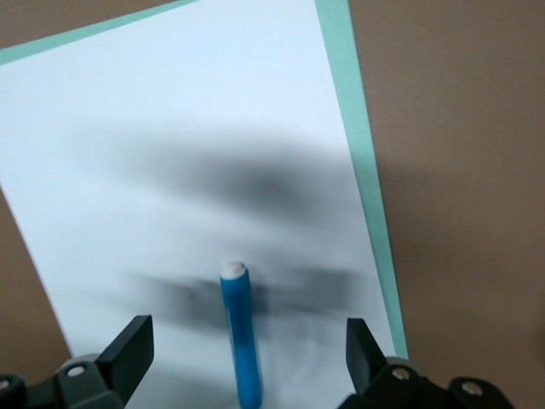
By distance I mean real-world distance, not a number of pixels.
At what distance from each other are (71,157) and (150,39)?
8.4 cm

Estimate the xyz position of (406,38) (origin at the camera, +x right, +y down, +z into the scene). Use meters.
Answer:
(0.072, -0.092, 0.179)

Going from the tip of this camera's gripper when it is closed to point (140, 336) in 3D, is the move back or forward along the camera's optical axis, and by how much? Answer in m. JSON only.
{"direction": "back", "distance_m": 0.028}

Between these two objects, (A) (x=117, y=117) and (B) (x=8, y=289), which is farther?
(B) (x=8, y=289)

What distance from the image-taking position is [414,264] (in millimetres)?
203

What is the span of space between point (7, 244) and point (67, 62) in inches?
4.83

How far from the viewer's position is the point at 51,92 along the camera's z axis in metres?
0.190

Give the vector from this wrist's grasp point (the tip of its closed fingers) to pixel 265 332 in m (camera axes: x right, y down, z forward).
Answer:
(0.005, 0.023, 0.051)

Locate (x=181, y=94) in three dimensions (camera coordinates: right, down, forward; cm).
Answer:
(-5.3, -6.4, 18.8)

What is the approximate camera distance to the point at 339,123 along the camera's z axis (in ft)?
0.616

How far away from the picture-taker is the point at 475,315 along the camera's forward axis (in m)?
0.209

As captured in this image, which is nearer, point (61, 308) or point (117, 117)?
point (117, 117)

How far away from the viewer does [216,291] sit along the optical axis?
0.210 metres

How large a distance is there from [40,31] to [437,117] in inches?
9.07

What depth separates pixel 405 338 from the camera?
0.214 metres

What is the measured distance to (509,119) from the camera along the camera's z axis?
18.6 cm

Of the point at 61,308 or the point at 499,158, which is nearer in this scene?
the point at 499,158

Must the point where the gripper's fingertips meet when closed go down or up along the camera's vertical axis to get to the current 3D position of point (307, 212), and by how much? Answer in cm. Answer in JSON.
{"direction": "up", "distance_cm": 5.6}

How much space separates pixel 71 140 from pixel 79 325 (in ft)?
0.402

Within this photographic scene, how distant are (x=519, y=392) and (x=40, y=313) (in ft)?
1.067

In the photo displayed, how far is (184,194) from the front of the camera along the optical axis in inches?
7.83

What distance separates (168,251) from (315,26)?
0.516 ft

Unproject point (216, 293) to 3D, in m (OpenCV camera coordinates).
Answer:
(-0.037, 0.056, 0.211)

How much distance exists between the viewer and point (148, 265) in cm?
20.9

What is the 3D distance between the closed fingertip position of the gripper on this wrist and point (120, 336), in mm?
62
